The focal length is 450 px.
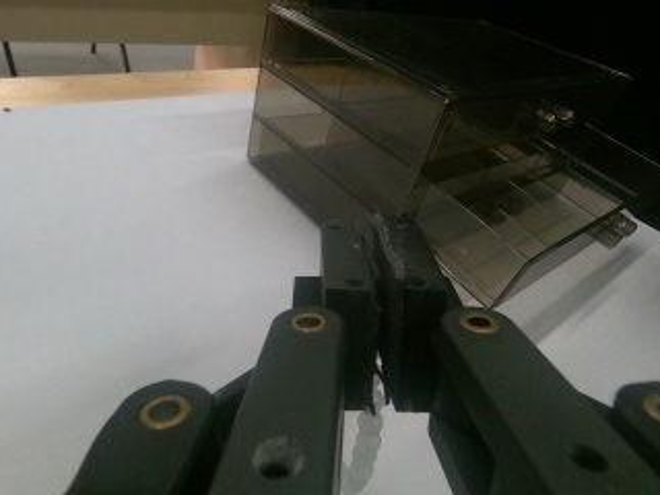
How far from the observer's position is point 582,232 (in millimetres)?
218

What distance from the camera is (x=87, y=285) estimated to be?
199 millimetres

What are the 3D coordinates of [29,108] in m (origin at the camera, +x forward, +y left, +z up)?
(0.303, 0.208, 0.097)

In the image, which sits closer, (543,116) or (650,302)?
(543,116)

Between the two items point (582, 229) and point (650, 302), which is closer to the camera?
point (582, 229)

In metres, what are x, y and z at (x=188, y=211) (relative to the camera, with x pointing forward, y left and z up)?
(0.258, 0.082, 0.021)

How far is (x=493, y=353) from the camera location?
0.218ft

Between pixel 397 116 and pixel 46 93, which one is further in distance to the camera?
pixel 46 93

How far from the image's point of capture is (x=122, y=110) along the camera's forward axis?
0.334 m

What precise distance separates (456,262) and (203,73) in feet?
1.220

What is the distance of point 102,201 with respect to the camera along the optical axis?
246 millimetres

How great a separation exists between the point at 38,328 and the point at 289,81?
0.178m

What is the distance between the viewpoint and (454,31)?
1.045ft

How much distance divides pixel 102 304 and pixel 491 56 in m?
0.258

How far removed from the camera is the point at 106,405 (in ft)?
0.521

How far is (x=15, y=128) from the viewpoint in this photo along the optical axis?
28.1cm

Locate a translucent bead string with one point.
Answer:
(361, 438)

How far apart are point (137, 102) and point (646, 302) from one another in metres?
0.397
